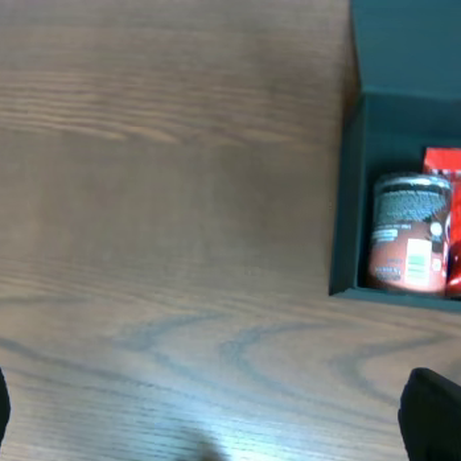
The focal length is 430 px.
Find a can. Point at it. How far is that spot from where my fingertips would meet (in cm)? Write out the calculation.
Where the fingertips would meet: pixel (195, 389), depth ≈ 9.5 cm
Can: pixel (410, 239), depth ≈ 35.9 cm
Ahead = object depth - fingertip depth = 35.9 - 9.5 = 26.4 cm
Right of the fingertips ≈ 17.7 cm
Down from the fingertips ≈ -3.2 cm
Distance = √(ahead² + right² + down²) = √(26.4² + 17.7² + (-3.2)²) = 31.9 cm
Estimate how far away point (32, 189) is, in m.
0.478
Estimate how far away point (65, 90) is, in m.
0.501
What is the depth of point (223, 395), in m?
0.414
